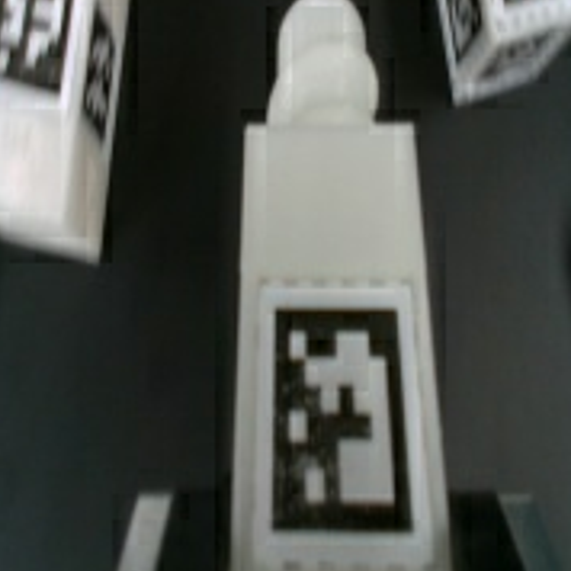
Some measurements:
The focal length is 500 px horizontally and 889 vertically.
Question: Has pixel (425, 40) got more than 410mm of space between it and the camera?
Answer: No

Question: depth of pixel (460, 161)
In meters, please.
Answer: Roughly 0.171m

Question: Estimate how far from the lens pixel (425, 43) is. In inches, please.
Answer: Roughly 6.8in

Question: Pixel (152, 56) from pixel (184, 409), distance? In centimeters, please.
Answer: Roughly 6.6cm

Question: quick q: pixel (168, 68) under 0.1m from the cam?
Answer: No

